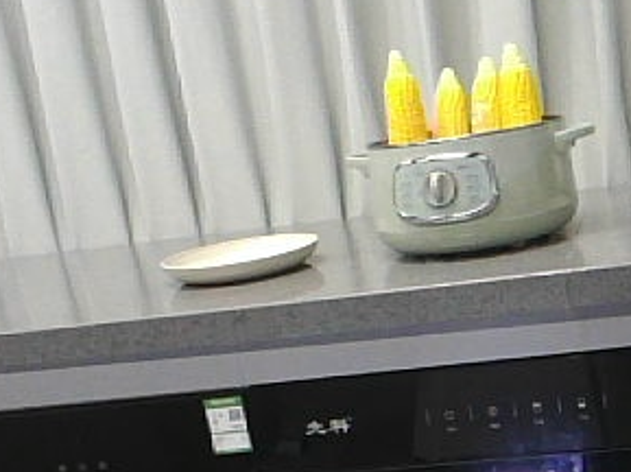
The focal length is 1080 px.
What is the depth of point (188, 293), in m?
1.280
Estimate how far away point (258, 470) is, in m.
1.212
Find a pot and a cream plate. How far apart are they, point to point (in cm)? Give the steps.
Pot: pixel (496, 189), depth ~ 118.9 cm
Cream plate: pixel (225, 265), depth ~ 127.3 cm
Difference in the image plane ~ 32.6 cm
Depth difference = 127.3 - 118.9 = 8.4 cm
Total distance = sqrt(difference in the image plane**2 + depth difference**2) = sqrt(32.6**2 + 8.4**2) = 33.7 cm
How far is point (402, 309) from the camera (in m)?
1.120
